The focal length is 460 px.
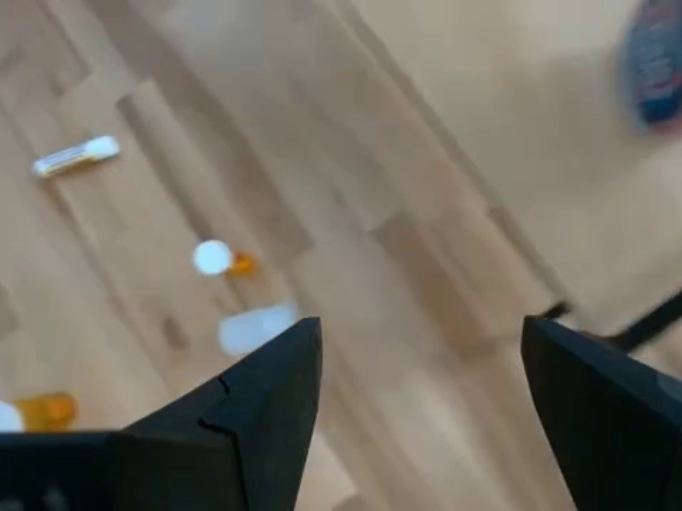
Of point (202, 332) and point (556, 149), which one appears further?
point (202, 332)

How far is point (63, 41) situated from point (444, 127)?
42.2cm

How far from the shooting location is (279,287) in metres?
0.42

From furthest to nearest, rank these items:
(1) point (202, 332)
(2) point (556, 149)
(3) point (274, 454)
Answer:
(1) point (202, 332) > (2) point (556, 149) > (3) point (274, 454)

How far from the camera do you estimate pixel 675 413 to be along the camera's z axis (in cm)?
5.7

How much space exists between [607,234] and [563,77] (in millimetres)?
91

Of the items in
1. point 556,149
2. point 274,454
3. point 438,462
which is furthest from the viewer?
point 438,462

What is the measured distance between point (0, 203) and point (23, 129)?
0.07 m

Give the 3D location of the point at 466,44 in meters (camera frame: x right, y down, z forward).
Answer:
(0.072, -0.120, 0.255)

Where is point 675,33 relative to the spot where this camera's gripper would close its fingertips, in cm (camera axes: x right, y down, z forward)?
(11.5, -11.0, 6.6)

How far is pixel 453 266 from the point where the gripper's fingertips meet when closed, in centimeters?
29.9

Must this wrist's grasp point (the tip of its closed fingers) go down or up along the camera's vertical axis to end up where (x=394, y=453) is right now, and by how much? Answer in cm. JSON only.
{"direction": "down", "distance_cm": 15.1}

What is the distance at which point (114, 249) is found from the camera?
1.459 ft

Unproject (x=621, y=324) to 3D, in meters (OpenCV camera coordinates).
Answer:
(0.146, 0.036, 0.225)

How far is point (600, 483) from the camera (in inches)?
2.81

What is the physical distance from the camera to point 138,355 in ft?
1.41

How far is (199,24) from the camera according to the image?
1.491 ft

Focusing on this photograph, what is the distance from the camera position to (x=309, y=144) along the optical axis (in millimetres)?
425

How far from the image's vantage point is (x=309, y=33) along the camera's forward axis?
0.44 meters

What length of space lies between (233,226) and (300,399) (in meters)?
0.36

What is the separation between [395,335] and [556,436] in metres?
0.31

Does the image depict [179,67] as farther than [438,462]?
Yes

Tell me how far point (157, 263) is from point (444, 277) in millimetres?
261

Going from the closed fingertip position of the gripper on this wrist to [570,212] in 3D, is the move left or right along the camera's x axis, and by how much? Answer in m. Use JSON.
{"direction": "right", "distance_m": 0.102}

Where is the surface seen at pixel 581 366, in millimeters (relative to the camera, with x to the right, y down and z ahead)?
(42, 19, 75)

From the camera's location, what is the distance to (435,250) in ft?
1.31
